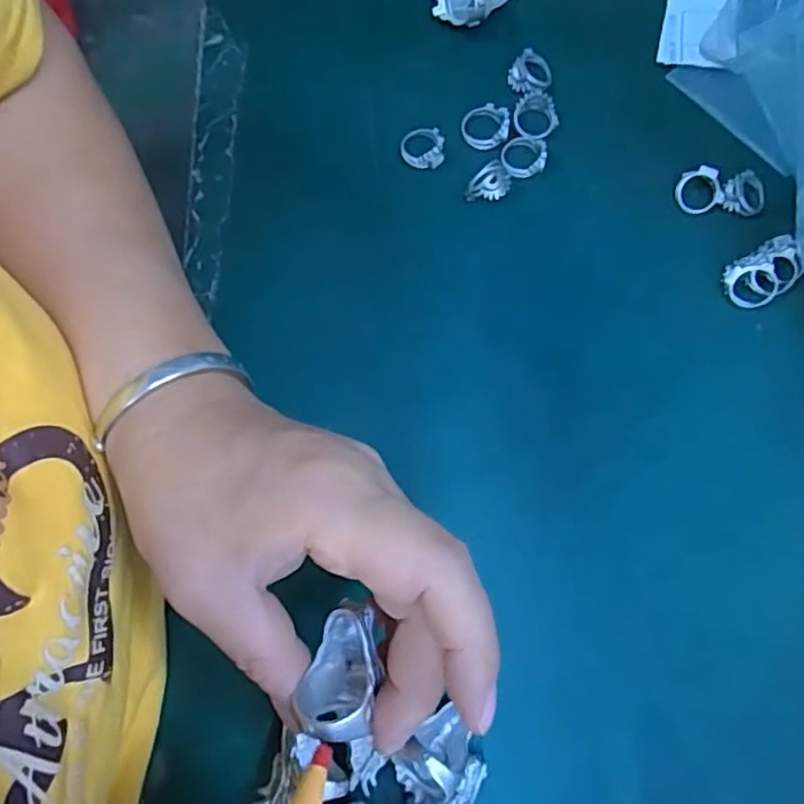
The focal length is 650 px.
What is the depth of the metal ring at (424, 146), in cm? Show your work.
Edge pixels: (399, 149), (444, 149)
True size ≈ 2.2 cm
Size in pixels = 444 − 399 = 45 px
Distance from the camera = focal length × true size / size in pixels = 650 × 2.2 / 45 = 31.8 cm
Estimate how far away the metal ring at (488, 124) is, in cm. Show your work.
Edge pixels: (460, 127), (510, 127)
True size ≈ 2.5 cm
Size in pixels = 510 − 460 = 50 px
Distance from the camera = focal length × true size / size in pixels = 650 × 2.5 / 50 = 32.5 cm
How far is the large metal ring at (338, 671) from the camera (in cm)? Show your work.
Edge pixels: (353, 603), (325, 742)
True size ≈ 4.2 cm
Size in pixels = √((353 − 325)² + (742 − 603)²) = 142 px
Distance from the camera = focal length × true size / size in pixels = 650 × 4.2 / 142 = 19.2 cm
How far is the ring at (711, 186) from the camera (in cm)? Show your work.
Edge pixels: (702, 164), (702, 215)
True size ≈ 2.4 cm
Size in pixels = 215 − 164 = 51 px
Distance from the camera = focal length × true size / size in pixels = 650 × 2.4 / 51 = 30.6 cm
